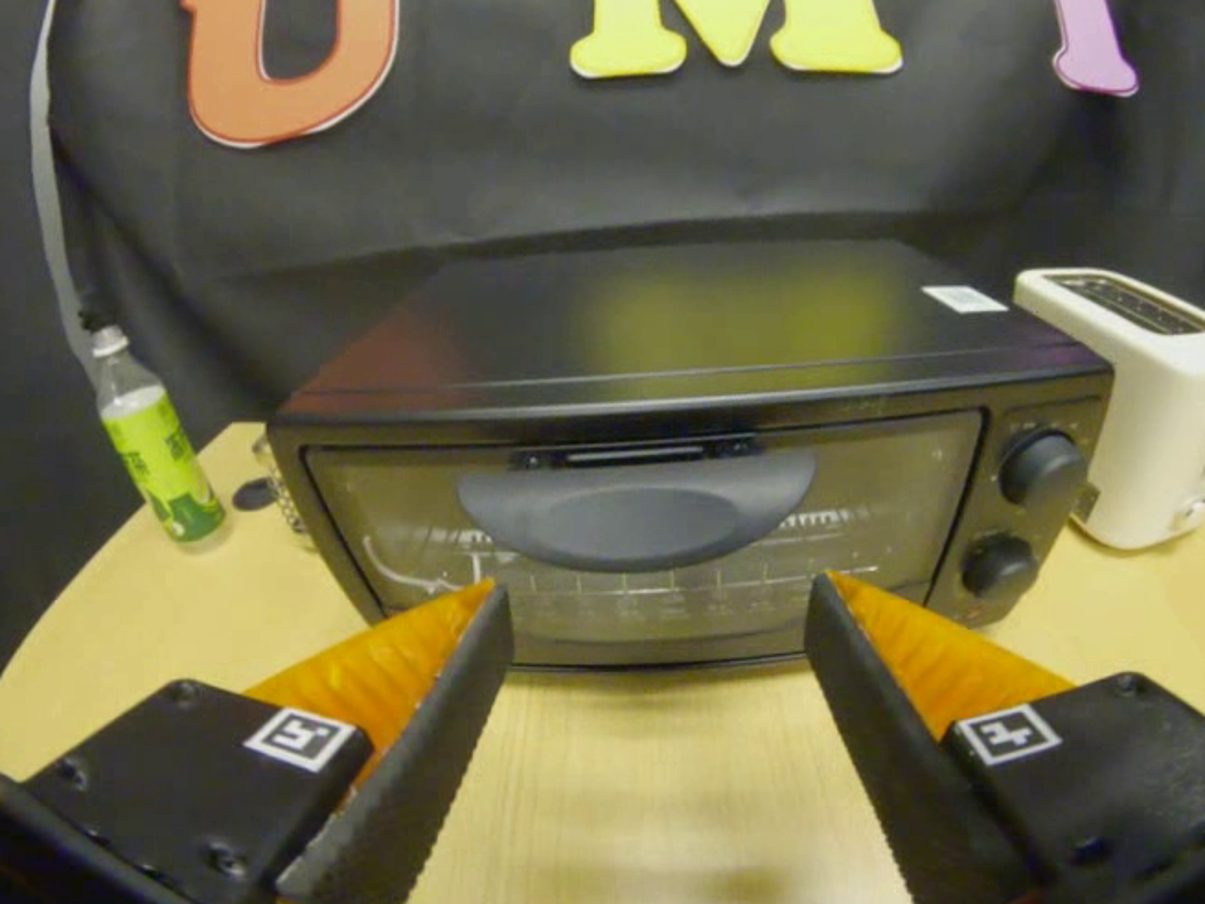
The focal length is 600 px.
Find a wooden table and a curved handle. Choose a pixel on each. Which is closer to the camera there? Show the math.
Wooden table: at (644, 792), depth ~ 21.0 cm
Curved handle: at (637, 510), depth ~ 17.3 cm
Compare the depths: 17.3 < 21.0
Closer: curved handle
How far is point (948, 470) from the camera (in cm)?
20.1
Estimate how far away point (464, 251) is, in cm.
54.5
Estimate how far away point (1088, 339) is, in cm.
31.5
